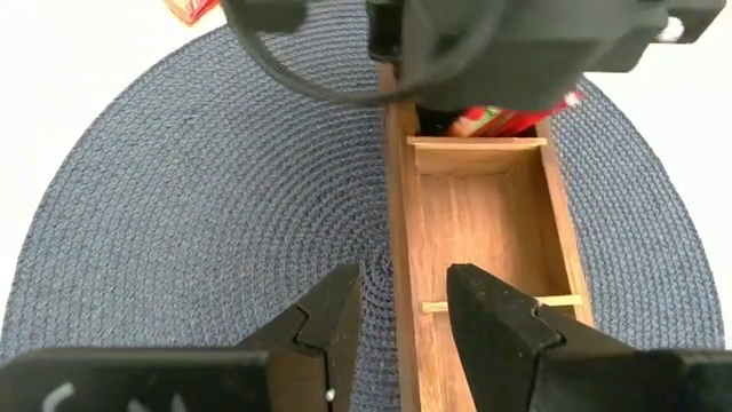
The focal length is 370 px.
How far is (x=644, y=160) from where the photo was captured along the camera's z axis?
0.793 feet

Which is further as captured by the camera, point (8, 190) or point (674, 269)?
point (674, 269)

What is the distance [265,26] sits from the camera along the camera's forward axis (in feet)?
0.431

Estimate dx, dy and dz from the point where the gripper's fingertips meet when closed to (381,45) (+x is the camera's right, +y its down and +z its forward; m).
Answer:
(-0.005, -0.083, 0.037)

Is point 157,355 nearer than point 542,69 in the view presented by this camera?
Yes

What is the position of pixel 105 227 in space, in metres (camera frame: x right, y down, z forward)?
(-0.142, 0.011, 0.197)

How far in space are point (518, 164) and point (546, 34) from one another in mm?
134

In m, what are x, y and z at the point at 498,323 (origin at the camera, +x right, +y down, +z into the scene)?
(0.024, 0.022, 0.069)

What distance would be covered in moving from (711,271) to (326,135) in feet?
0.820

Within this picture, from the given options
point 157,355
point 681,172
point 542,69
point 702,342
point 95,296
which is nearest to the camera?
point 157,355

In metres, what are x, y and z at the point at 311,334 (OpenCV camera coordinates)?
(-0.009, 0.021, 0.062)

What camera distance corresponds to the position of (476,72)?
0.094m

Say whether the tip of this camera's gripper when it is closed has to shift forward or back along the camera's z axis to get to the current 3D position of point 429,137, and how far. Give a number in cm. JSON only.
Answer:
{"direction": "forward", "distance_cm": 7.6}

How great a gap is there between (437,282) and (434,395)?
6.0cm

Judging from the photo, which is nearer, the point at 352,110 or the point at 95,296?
the point at 95,296

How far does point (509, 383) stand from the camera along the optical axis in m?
0.066

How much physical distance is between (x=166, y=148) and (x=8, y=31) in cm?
13.0

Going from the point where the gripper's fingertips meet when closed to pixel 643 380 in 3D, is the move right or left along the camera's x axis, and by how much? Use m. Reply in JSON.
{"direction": "right", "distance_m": 0.018}

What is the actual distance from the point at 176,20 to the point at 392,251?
0.683 ft

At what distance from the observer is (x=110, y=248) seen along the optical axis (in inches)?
7.64

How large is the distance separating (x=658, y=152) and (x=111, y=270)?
1.121 ft

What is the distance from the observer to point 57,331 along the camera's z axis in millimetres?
180

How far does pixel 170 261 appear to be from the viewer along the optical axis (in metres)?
0.195

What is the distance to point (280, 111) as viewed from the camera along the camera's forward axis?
0.228 m

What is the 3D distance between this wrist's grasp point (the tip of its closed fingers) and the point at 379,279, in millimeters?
96

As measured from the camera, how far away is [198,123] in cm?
22.1

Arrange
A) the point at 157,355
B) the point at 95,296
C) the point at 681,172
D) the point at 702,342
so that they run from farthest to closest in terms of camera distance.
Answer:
the point at 681,172
the point at 702,342
the point at 95,296
the point at 157,355
